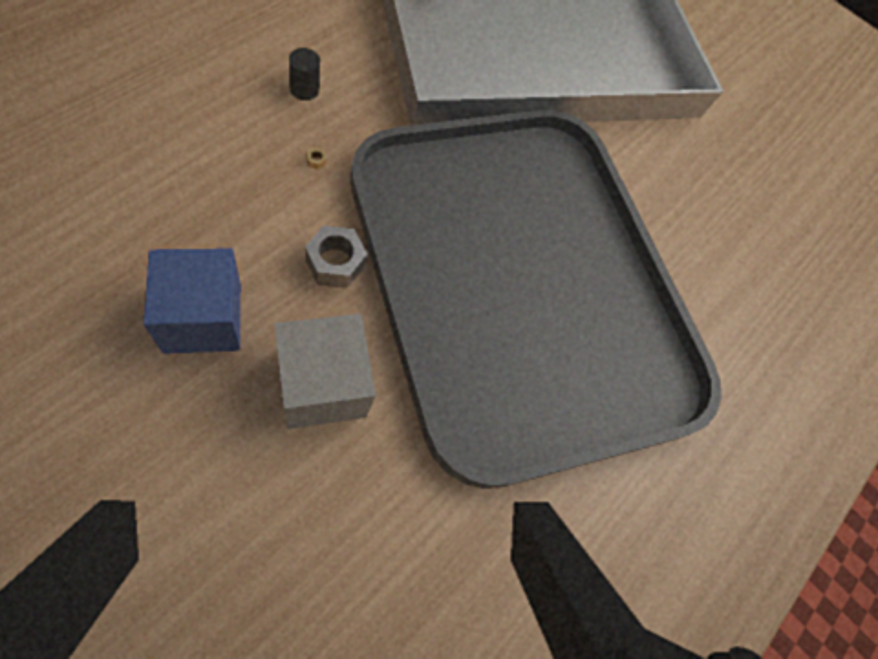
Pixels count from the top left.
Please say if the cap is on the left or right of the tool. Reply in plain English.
Left, as far as I can tell.
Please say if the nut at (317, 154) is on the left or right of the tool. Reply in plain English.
Left, as far as I can tell.
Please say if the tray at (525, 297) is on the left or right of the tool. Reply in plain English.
Right, as far as I can tell.
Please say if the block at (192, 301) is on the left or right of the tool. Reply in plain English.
Left, as far as I can tell.
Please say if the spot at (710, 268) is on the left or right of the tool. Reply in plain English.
Right, as far as I can tell.
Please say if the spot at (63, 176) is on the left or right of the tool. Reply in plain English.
Left, as far as I can tell.
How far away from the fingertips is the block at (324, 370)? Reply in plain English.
About 8.9 cm straight-line.
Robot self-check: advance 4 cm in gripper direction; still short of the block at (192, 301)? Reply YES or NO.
YES
